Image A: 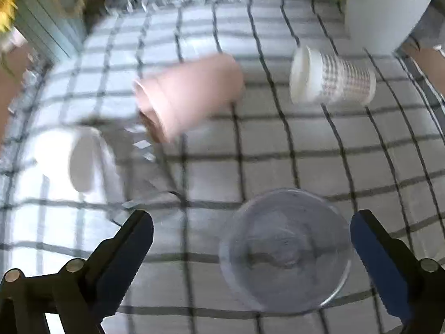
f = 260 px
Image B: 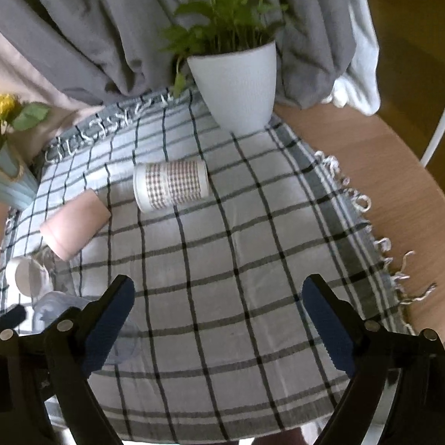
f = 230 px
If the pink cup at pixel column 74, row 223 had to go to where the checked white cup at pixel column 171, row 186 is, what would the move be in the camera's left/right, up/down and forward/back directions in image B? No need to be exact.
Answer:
right: 15 cm / up: 5 cm / back: 0 cm
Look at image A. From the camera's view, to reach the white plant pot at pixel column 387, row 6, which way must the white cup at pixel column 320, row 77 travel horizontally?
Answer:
right
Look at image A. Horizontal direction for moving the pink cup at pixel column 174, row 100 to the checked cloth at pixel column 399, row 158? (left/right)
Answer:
right
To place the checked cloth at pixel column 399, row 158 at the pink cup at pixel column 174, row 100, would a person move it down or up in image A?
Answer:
up
